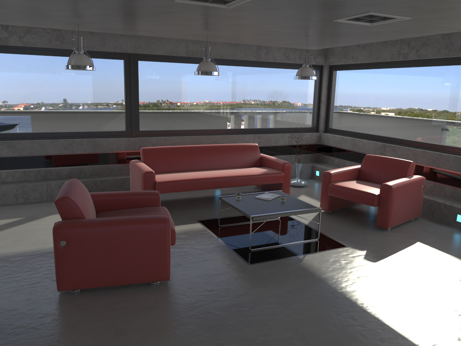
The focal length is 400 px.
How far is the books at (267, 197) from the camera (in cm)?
557.7
